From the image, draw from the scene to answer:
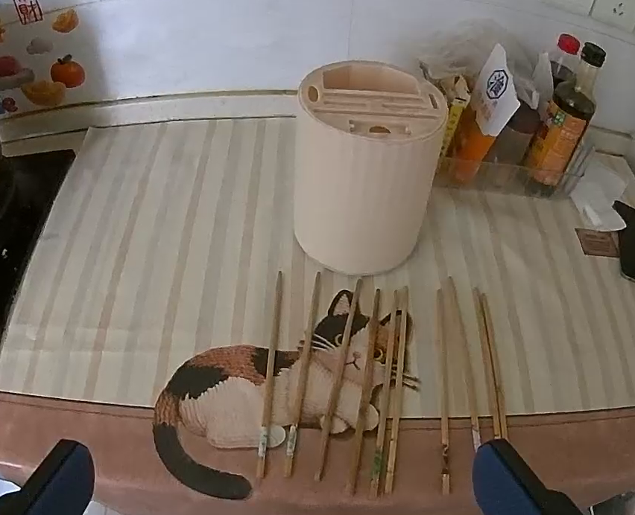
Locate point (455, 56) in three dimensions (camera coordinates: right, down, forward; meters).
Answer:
(0.196, -0.286, 0.580)

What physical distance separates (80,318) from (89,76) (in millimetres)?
404

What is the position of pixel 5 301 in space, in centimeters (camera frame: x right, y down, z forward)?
(-40.2, 4.8, 49.0)

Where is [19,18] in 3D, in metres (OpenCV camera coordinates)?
(-0.437, -0.382, 0.516)

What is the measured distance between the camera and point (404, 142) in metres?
0.38

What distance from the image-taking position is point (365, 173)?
0.41 meters

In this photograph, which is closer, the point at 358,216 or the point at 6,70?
the point at 358,216

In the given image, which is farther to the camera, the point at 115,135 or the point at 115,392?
the point at 115,135

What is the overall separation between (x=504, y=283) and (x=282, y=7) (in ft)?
1.53

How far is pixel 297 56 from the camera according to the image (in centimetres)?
63.0

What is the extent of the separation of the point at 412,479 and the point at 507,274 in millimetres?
287

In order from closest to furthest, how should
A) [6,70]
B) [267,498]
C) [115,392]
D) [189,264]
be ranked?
[267,498] → [115,392] → [189,264] → [6,70]

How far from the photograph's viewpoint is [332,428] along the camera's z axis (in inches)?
16.85

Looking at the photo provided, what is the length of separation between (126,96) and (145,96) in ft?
0.11

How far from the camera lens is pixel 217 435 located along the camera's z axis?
417 millimetres

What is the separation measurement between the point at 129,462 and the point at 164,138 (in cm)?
48.8

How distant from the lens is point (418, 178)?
429mm

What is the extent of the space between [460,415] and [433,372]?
0.06m

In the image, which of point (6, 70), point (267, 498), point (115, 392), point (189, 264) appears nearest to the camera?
point (267, 498)

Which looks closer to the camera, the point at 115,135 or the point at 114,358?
the point at 114,358

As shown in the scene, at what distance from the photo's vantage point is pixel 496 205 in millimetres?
617

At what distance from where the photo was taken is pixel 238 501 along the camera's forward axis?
386mm

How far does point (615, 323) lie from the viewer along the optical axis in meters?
0.51
